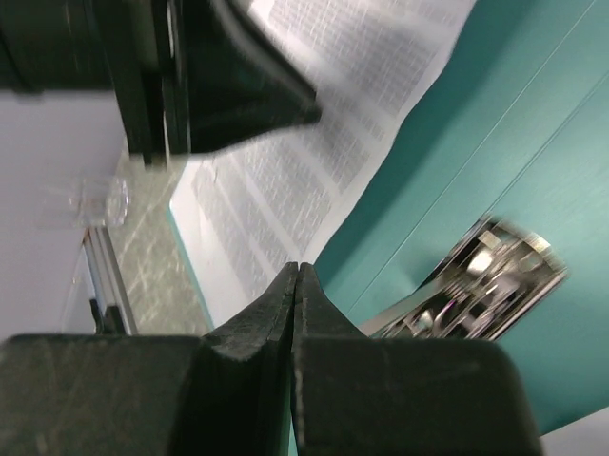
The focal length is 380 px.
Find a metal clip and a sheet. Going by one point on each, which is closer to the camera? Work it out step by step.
Metal clip: at (501, 268), depth ≈ 14.1 cm
Sheet: at (259, 206), depth ≈ 26.1 cm
Depths: 14.1 < 26.1
Closer to the camera: metal clip
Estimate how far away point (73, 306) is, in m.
0.63
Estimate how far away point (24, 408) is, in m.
0.03
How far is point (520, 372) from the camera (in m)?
0.13
